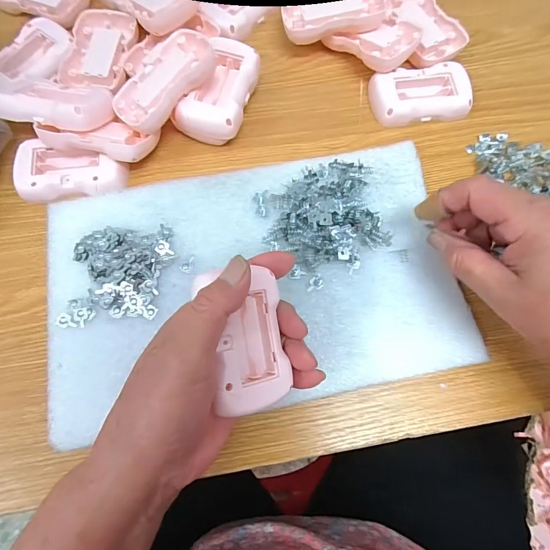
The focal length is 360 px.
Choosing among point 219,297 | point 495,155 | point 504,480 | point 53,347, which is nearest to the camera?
point 219,297

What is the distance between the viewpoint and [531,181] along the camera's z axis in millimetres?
301

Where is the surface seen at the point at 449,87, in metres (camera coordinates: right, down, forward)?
(0.157, -0.168, 0.322)

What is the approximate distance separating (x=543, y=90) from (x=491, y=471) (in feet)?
1.28

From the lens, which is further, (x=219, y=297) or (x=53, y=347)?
(x=53, y=347)

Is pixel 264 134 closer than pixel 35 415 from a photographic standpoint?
No

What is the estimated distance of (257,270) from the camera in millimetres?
219

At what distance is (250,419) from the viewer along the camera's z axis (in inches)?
9.97

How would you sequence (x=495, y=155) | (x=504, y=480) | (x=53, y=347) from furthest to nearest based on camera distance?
1. (x=504, y=480)
2. (x=495, y=155)
3. (x=53, y=347)

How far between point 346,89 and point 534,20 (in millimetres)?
211

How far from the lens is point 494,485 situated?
0.38 metres

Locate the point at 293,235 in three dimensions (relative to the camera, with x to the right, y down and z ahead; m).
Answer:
(0.014, -0.030, 0.273)

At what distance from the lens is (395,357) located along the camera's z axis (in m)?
0.26

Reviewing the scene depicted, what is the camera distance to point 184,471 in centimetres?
19.1

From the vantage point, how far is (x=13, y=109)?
27.8 cm

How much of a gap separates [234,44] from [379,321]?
253mm

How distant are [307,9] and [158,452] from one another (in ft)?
1.21

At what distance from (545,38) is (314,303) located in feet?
1.18

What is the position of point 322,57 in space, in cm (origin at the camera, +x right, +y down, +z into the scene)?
(4.6, -20.9, 34.3)

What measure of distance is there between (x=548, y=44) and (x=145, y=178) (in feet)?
1.34

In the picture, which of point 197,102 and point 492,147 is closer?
point 197,102

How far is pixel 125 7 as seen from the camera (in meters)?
0.34

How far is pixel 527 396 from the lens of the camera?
0.26 m
